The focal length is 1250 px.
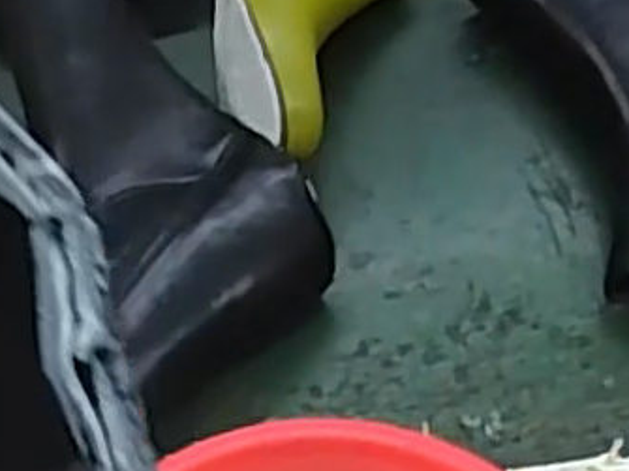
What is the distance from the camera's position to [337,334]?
57.7 cm

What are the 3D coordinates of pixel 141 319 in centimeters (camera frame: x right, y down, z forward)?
(-7.2, 3.5, 51.2)

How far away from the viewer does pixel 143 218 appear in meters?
0.546

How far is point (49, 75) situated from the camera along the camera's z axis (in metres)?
0.605

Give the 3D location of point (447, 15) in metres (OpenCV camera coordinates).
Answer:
(0.073, -0.121, 0.701)

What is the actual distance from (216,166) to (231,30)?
0.076 metres

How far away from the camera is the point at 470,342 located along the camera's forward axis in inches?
22.36

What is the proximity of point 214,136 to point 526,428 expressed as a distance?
0.652ft

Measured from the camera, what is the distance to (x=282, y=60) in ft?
1.921

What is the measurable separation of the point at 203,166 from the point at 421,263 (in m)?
0.112

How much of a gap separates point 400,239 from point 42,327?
16.82 inches

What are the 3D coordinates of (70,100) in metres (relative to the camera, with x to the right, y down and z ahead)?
(-0.118, -0.065, 0.600)

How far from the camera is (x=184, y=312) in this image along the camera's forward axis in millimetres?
522

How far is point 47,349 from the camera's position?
18.3 cm

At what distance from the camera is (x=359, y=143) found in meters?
0.649

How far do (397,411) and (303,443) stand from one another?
0.140 metres

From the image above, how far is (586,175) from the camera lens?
622 millimetres

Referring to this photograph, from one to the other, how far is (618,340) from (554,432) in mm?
57
